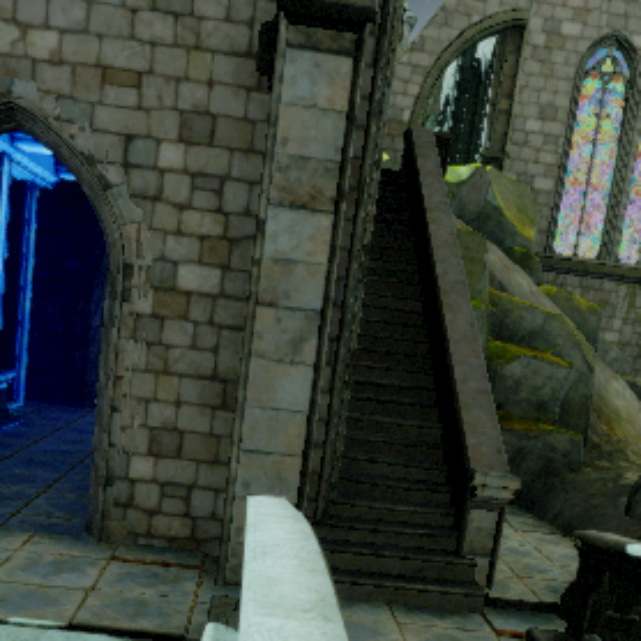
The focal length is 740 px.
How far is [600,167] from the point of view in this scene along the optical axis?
1965 inches

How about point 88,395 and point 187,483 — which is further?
point 88,395

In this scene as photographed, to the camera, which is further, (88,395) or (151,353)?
(88,395)

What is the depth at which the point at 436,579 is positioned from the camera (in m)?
8.30

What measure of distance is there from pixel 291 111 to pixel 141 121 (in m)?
1.98

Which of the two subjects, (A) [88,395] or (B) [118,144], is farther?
(A) [88,395]

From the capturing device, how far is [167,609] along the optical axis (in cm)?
689

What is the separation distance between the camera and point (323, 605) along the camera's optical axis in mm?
2595

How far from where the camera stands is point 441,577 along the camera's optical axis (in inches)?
329

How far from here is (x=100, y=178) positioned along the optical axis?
8776mm

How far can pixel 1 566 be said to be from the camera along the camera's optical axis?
7543mm

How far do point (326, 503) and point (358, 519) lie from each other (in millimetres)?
441

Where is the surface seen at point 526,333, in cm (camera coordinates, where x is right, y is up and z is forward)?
(424, -38, 1561)

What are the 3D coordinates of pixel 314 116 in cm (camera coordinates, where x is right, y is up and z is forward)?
(-8, 200, 792)

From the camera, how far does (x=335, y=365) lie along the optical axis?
28.5ft

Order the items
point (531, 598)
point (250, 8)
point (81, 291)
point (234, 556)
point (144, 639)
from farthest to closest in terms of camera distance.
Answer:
point (81, 291) → point (250, 8) → point (531, 598) → point (234, 556) → point (144, 639)

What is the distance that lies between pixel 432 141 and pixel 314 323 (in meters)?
9.13

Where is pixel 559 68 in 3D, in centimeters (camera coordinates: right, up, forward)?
(743, 765, 2512)

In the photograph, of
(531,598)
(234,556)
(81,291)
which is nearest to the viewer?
(234,556)

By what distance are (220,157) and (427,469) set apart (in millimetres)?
4651

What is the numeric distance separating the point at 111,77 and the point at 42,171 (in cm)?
996

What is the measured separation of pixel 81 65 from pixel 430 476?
6.47 meters

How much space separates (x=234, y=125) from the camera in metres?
8.91
